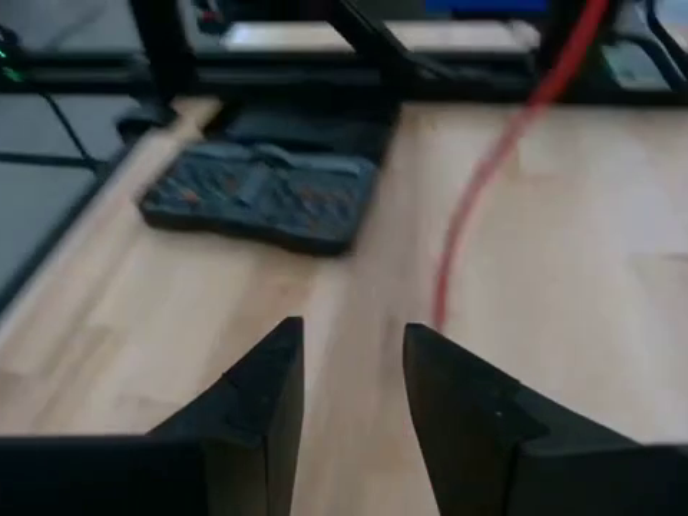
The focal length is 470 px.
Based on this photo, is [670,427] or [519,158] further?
[519,158]

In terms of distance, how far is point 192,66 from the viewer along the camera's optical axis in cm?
44.6

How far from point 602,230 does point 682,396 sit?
0.113 meters

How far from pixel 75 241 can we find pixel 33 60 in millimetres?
314

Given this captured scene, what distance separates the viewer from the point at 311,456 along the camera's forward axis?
0.210 metres

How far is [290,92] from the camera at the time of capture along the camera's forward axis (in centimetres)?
42.7

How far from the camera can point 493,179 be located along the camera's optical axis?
13.53 inches

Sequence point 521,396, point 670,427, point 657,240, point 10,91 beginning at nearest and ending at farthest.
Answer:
point 521,396
point 670,427
point 657,240
point 10,91

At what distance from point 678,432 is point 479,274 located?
0.384ft

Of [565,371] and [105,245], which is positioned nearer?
[565,371]

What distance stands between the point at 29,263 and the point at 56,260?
0.017 m

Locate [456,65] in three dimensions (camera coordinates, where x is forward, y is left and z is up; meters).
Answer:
(0.432, -0.102, 0.176)

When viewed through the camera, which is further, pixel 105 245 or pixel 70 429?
pixel 105 245

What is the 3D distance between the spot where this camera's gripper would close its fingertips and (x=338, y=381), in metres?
0.133

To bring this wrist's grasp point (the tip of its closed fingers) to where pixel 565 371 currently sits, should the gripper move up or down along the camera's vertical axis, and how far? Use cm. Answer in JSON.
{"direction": "down", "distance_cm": 3.7}

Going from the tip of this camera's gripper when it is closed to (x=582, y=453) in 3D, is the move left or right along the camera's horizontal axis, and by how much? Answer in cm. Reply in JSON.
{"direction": "right", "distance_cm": 2.1}

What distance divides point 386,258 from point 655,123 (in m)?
0.262

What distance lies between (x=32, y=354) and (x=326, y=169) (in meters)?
0.215

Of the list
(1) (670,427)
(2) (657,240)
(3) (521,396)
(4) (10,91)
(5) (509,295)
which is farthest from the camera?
(4) (10,91)

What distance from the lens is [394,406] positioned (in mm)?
225

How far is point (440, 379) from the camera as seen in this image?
82 millimetres

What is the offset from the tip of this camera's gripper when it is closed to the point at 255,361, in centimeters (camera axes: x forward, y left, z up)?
(-3.0, 1.8, 0.1)

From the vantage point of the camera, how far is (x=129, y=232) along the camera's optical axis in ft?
1.042

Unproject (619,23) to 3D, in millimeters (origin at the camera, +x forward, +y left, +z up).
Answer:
(377, -215, 184)

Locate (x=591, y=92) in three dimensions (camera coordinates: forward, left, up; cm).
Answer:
(39.9, -20.5, 13.8)

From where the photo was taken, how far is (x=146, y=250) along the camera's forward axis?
0.305m

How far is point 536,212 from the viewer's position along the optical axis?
0.318 m
